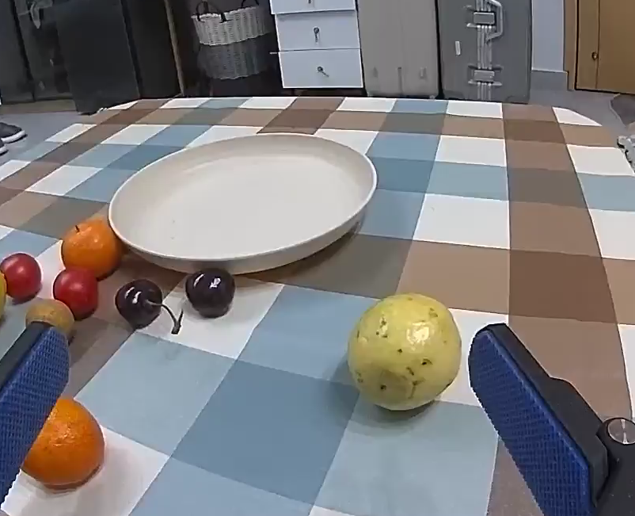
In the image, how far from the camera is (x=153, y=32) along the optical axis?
237.6 centimetres

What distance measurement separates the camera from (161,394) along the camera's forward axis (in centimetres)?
26.2

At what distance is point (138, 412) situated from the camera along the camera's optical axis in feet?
0.822

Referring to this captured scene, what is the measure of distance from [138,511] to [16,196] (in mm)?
457

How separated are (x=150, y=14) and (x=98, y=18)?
0.999 feet

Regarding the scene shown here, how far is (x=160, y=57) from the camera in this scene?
247.1cm

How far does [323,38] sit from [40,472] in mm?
2250

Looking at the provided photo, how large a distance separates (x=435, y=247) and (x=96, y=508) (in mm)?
285

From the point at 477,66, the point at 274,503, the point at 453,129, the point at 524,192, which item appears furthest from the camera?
the point at 477,66

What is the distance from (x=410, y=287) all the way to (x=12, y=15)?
3.551 metres

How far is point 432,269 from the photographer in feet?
1.117

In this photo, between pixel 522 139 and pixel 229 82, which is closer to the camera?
pixel 522 139

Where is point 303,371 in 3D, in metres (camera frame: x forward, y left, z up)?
(0.274, 0.007, -0.065)

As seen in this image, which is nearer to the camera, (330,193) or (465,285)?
(465,285)

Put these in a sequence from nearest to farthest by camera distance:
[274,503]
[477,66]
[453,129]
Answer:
1. [274,503]
2. [453,129]
3. [477,66]

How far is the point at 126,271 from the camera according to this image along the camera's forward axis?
1.186 ft

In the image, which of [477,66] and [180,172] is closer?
[180,172]

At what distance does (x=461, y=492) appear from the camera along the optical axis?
0.657 feet

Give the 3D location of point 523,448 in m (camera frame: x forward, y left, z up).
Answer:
(0.089, -0.043, -0.040)

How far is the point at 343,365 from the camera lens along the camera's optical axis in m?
0.274

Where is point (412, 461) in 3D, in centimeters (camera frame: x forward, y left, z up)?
(21.7, -4.7, -9.9)

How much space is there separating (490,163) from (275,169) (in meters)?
0.222

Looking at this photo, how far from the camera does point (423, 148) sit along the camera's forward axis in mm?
512
